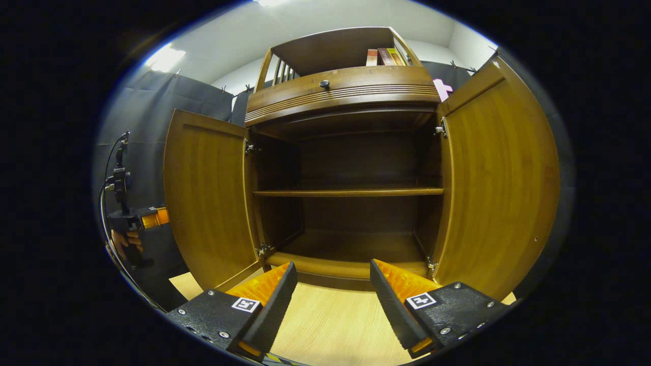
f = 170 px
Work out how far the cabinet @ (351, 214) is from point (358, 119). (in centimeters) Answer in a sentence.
Measured in 3D, the distance from the cabinet @ (351, 214) to point (358, 119) is 52.5 cm.

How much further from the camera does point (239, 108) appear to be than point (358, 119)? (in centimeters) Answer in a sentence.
The front-to-back separation from point (358, 119) back to point (239, 108) is 70.8 cm.

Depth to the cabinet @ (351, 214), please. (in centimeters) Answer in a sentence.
The distance between the lens and the cabinet @ (351, 214) is 79.5 cm.

